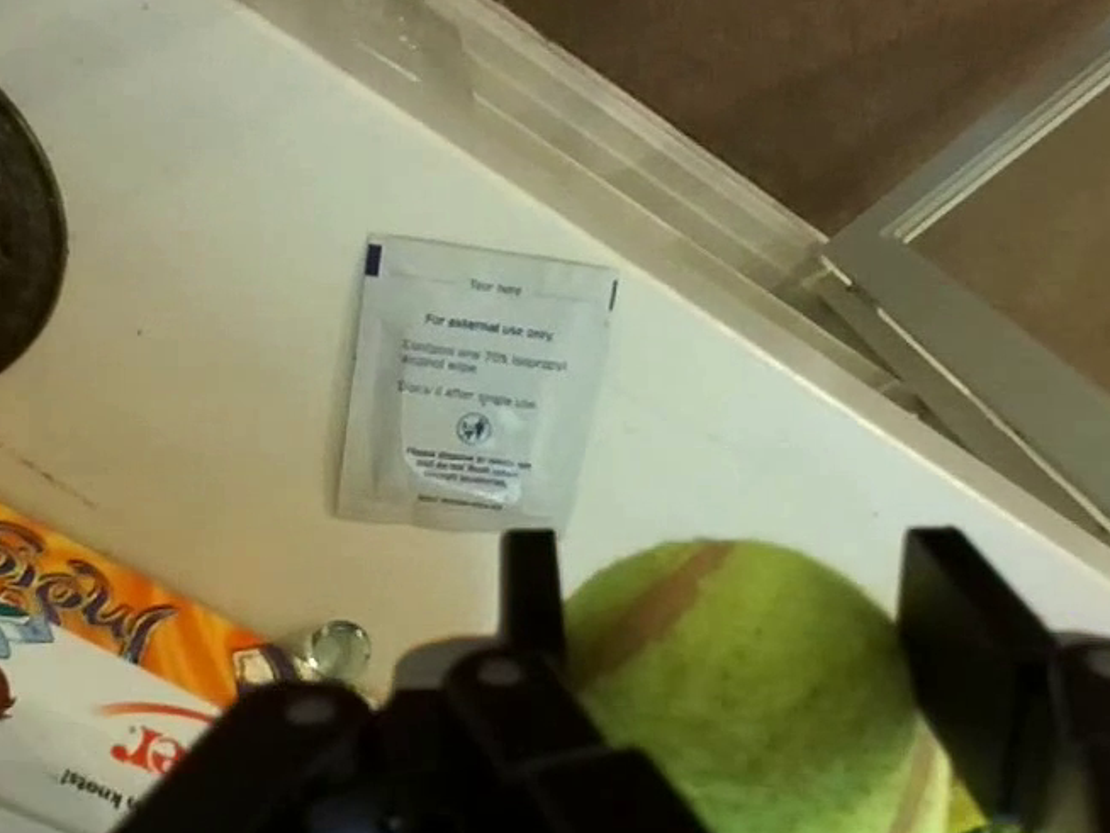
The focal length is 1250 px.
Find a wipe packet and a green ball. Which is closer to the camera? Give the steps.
Wipe packet: pixel (484, 321), depth ~ 31.5 cm
Green ball: pixel (734, 657), depth ~ 15.1 cm
Compare the depths: 15.1 < 31.5
Closer to the camera: green ball
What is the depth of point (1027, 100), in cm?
125.2
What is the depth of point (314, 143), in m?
0.297
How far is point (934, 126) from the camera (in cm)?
137.0
